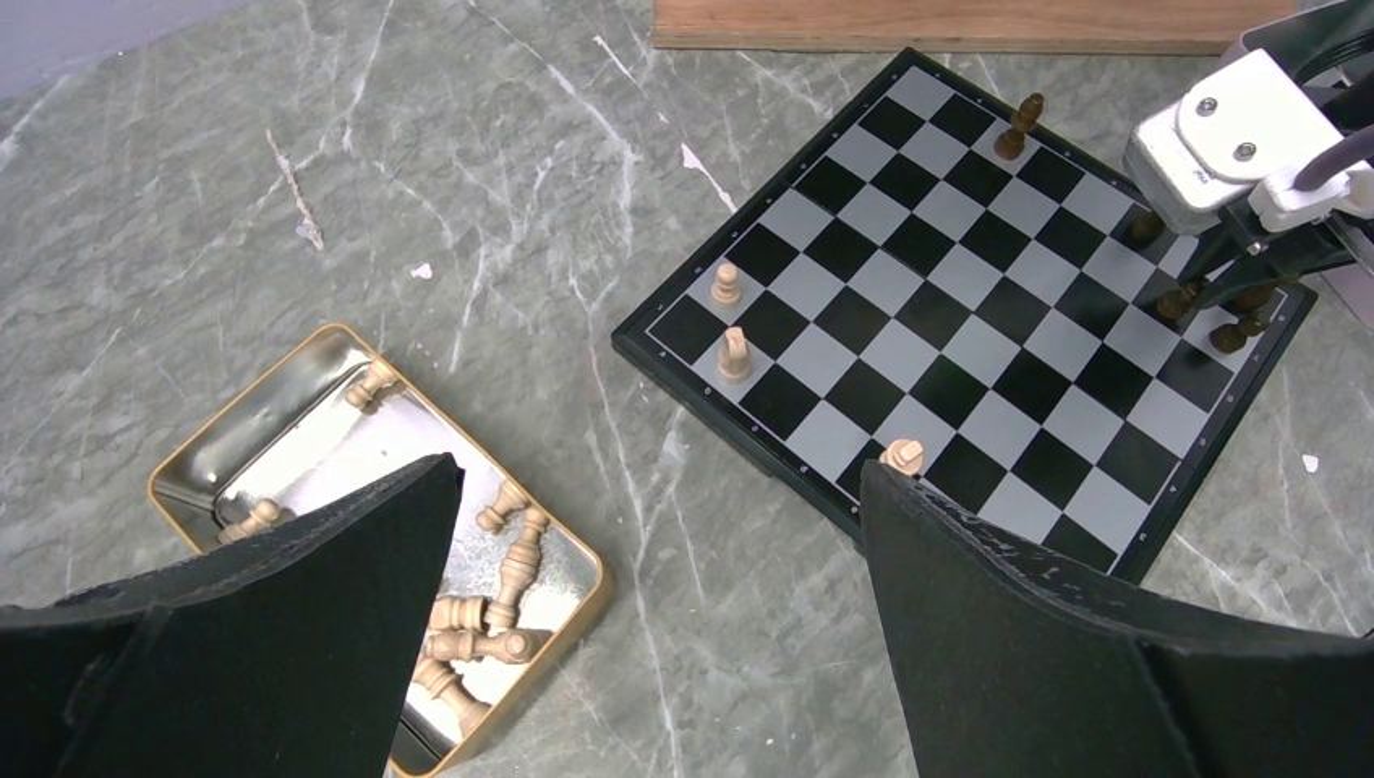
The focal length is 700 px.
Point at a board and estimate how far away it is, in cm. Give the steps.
Position in the image: (947, 316)
Edges: (746, 204), (1196, 485)
Apparent span = √((1196 − 746)² + (485 − 204)²) = 531 px
Physical span ≈ 27.9 cm
Depth = focal length × physical span ÷ apparent span = 700 × 27.9 ÷ 531 = 36.8 cm
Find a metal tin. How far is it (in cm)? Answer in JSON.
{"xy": [289, 449], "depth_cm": 36.7}
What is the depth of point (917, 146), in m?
0.43
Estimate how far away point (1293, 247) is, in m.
0.26
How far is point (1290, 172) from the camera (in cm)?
21.9
